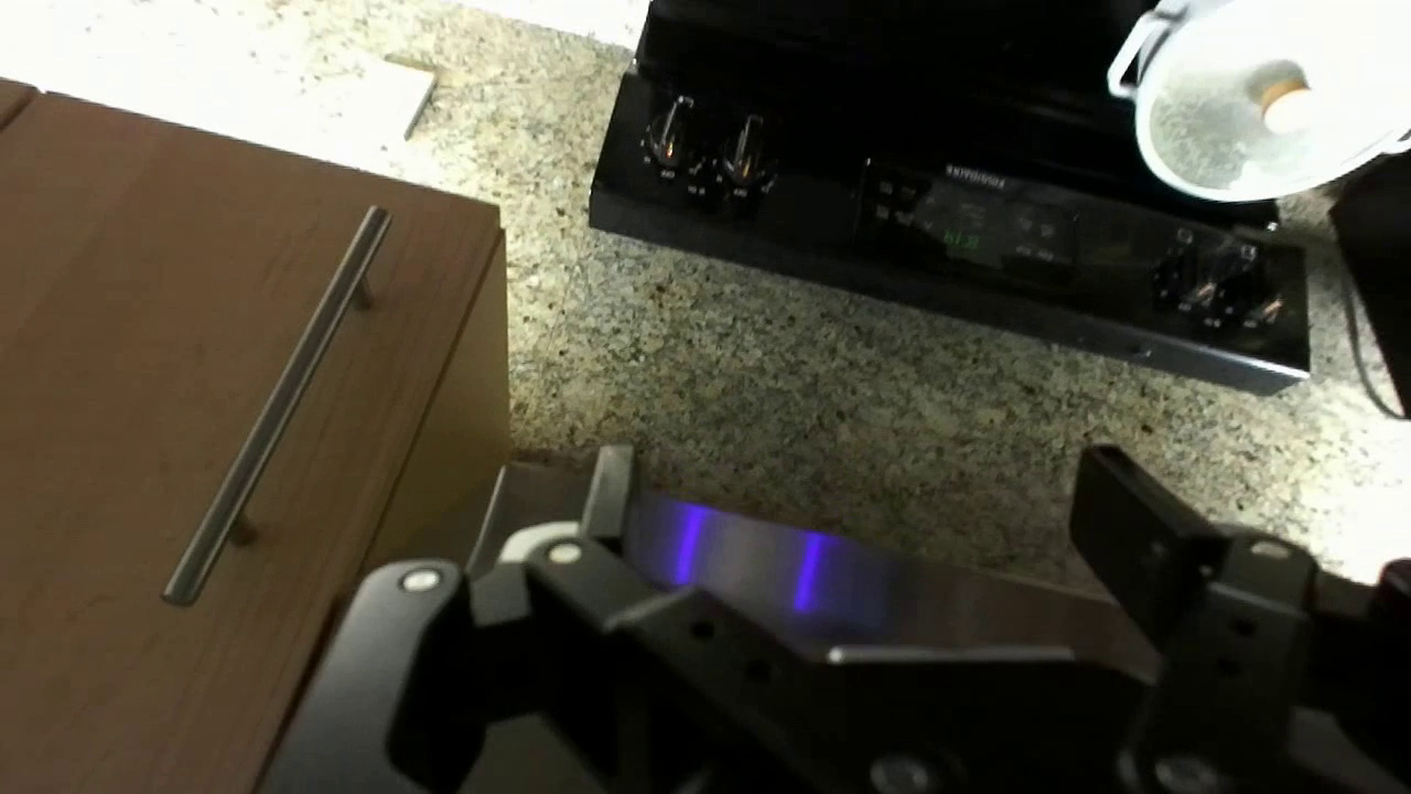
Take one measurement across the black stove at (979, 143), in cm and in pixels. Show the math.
True span ≈ 73.8 cm
Edge pixels: (636, 58), (1277, 218)
Apparent span = √((1277 - 636)² + (218 - 58)²) = 661 px
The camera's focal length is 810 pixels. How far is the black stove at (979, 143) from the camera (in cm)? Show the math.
Depth = focal length · true span / apparent span = 810 · 73.8 / 661 = 90.4 cm
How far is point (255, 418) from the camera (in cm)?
37.1
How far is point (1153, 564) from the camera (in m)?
0.13
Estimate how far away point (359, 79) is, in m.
0.90
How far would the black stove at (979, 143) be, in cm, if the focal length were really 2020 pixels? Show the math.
Depth = focal length · true span / apparent span = 2020 · 73.8 / 661 = 225.5 cm
